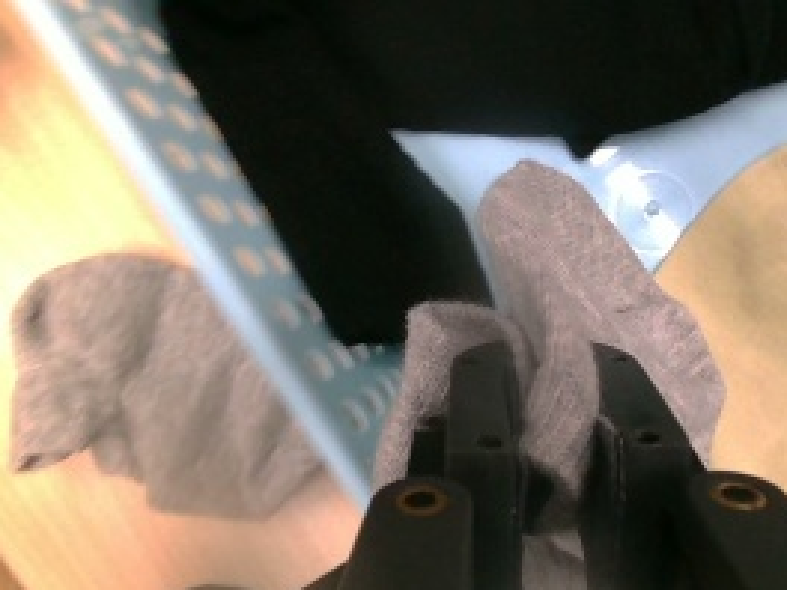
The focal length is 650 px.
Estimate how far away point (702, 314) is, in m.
0.210
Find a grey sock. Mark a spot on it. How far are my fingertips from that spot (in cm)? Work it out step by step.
Where the fingertips would meet: pixel (533, 394), depth ≈ 11.2 cm
Grey sock: pixel (141, 388), depth ≈ 22.3 cm
Ahead = object depth − fingertip depth = 22.3 − 11.2 = 11.1 cm
Right of the fingertips ≈ -12.6 cm
Down from the fingertips ≈ 0.5 cm
Straight-line distance = √(ahead² + right² + down²) = √(11.1² + (-12.6)² + 0.5²) = 16.8 cm
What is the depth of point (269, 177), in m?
0.185
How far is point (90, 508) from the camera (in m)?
0.243
